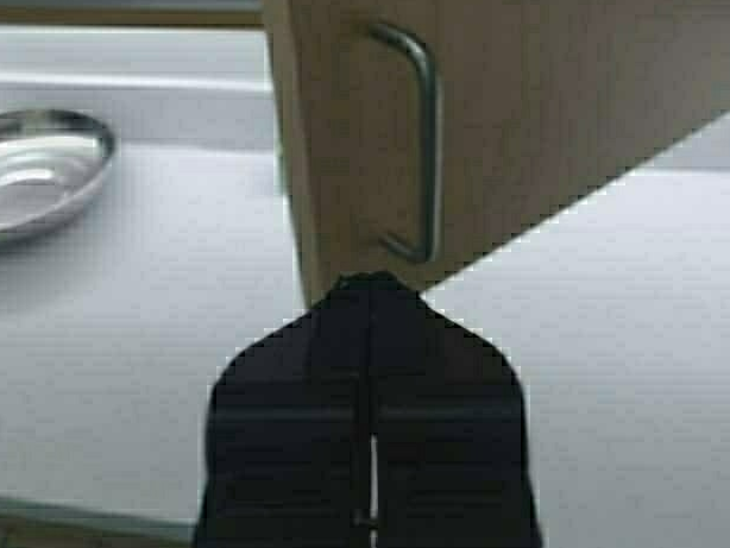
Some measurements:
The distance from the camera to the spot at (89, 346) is 745 mm.
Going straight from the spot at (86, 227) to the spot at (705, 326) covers 672 mm.
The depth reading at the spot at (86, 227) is 884 mm.
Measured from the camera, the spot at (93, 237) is 869 mm away.
